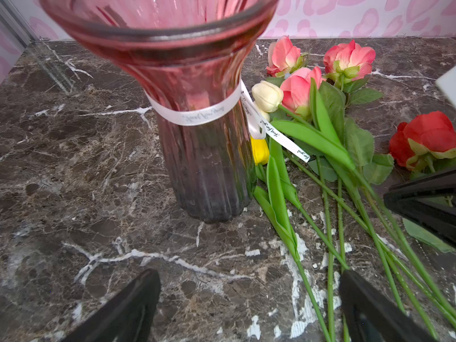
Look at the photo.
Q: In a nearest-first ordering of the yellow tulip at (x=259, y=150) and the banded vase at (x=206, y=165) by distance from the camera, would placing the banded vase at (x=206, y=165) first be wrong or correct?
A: correct
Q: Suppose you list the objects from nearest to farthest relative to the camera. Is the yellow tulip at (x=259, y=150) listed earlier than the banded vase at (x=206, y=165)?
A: no
